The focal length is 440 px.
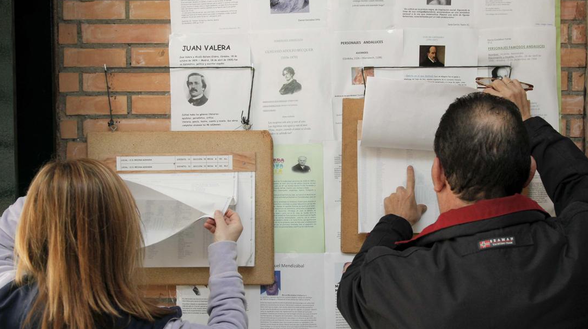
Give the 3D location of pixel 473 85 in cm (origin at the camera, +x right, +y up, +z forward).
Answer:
(61, 27, 148)

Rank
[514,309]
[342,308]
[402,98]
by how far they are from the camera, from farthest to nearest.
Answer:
[402,98] → [342,308] → [514,309]

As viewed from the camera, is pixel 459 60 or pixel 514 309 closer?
pixel 514 309

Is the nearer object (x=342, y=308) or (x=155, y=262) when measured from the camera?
(x=342, y=308)

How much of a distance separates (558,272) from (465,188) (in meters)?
0.24

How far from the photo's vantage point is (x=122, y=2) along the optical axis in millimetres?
1562

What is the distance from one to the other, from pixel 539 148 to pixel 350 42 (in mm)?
689

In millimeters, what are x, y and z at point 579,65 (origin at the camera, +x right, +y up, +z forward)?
(981, 340, 1484)

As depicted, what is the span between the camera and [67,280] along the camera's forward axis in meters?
0.90

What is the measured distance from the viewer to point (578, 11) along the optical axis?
4.83 ft

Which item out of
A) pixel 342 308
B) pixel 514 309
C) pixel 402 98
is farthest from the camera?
pixel 402 98

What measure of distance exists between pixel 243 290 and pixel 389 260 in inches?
15.6

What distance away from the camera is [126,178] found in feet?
4.90

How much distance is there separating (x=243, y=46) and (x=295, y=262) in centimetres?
77

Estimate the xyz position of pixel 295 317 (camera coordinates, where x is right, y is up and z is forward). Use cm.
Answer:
(1, -53, 154)

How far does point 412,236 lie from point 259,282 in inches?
21.2

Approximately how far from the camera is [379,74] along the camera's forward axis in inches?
59.4

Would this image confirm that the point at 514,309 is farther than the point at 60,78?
No

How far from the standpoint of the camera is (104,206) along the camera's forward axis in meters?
0.96

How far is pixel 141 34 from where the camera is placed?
1564mm

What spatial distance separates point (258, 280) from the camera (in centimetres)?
152

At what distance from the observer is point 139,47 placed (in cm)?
157

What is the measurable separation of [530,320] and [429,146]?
68 cm
